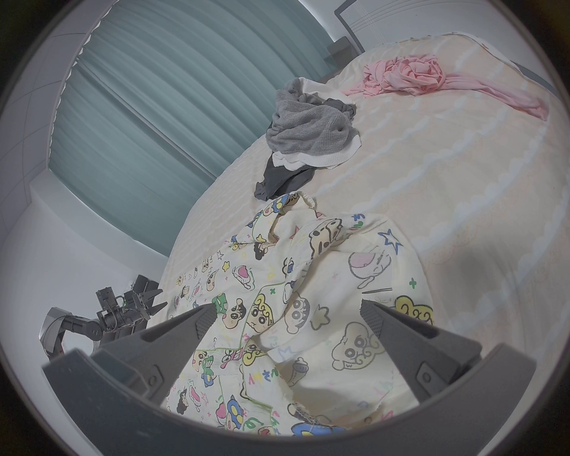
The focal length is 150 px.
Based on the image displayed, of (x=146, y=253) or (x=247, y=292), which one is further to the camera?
(x=146, y=253)

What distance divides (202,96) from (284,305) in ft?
5.16

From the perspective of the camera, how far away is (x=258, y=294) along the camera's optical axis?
0.19 metres

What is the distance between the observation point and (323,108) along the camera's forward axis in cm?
24.8

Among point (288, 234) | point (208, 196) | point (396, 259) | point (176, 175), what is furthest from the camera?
point (176, 175)

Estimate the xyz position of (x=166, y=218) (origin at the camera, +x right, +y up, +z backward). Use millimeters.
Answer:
(-1487, 127, -1641)

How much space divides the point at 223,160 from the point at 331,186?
1.43 metres

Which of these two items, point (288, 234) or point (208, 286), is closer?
point (288, 234)

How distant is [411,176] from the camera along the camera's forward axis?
0.491ft

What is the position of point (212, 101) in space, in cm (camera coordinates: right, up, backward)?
(-60.1, 106.4, -98.3)

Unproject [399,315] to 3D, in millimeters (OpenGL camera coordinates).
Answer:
(56, -42, -57)

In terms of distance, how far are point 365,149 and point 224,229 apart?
0.40m

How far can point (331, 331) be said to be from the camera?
0.374 ft

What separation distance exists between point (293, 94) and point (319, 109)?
16.8 cm

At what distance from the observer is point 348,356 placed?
97 mm

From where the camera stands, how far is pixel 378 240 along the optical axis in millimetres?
139

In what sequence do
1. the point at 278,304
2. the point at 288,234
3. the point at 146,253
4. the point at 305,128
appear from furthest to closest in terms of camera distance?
the point at 146,253 → the point at 305,128 → the point at 288,234 → the point at 278,304

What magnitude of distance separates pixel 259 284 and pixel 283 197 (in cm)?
13.3

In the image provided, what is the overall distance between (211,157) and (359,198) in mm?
1514

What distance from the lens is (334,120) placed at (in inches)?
8.64

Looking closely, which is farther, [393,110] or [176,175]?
[176,175]

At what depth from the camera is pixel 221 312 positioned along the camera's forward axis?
0.775ft

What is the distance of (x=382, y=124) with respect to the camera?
229 mm
